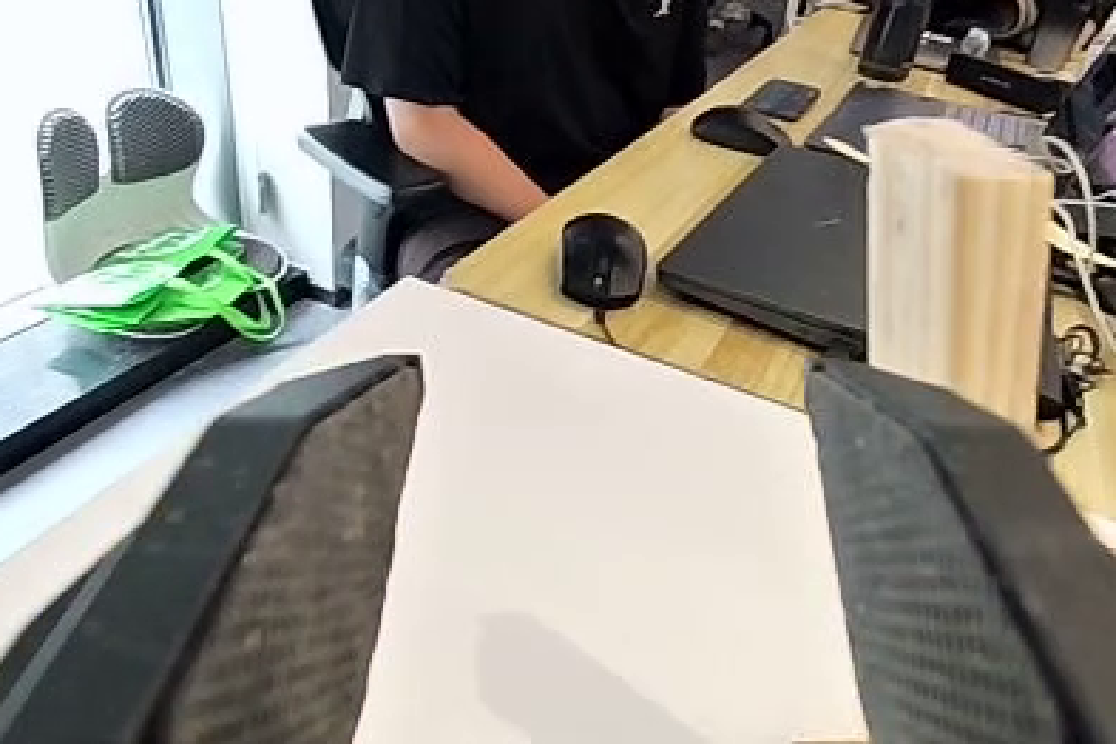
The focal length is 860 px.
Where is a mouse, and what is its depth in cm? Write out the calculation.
Pixel: (600, 251)
Edge pixels: (564, 259), (649, 266)
Apparent size = √((649 - 564)² + (266 - 259)²) = 85 px
True size ≈ 5.7 cm
Distance = focal length · true size / apparent size = 860 · 5.7 / 85 = 57.7 cm
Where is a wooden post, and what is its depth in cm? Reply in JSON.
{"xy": [983, 291], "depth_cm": 15.7}
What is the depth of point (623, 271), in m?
0.565
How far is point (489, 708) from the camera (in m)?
0.302
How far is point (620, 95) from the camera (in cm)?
109.5
